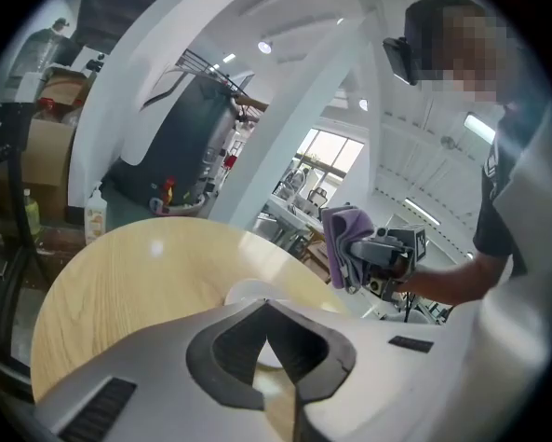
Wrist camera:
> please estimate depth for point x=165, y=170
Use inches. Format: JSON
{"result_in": 25.3}
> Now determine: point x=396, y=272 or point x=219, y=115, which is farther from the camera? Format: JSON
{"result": "point x=219, y=115"}
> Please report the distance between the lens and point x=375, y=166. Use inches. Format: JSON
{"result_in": 112.1}
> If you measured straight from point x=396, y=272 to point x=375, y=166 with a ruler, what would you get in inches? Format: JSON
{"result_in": 144.2}
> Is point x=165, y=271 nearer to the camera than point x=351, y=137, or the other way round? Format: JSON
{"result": "point x=165, y=271"}
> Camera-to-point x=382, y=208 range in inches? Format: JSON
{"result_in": 175.6}
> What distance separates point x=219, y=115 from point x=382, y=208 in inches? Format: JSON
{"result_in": 220.5}
